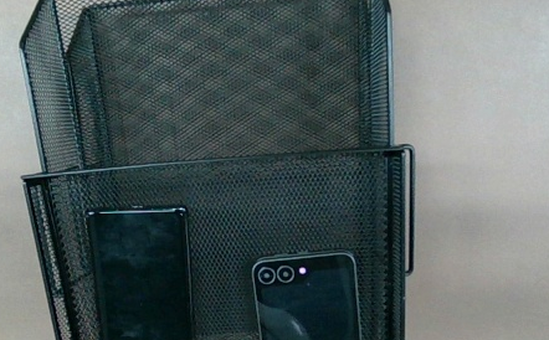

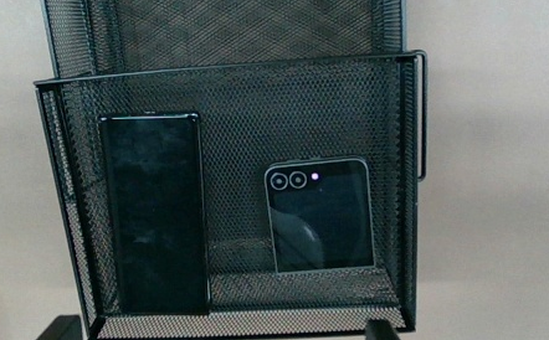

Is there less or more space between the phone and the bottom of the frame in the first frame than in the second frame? less
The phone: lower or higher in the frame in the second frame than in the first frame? higher
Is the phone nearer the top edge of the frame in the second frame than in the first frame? yes
